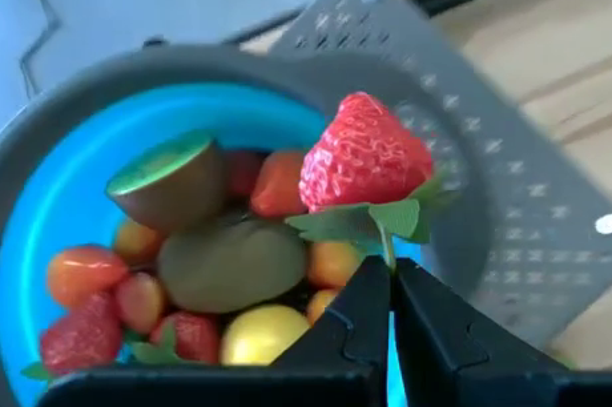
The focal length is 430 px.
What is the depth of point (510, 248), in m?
0.218
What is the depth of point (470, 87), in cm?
21.9
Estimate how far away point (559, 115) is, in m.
0.345
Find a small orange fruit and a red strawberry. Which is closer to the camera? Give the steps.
Small orange fruit: pixel (335, 257), depth ≈ 20.4 cm
Red strawberry: pixel (367, 161), depth ≈ 9.5 cm
Compare the depths: 9.5 < 20.4
Closer: red strawberry
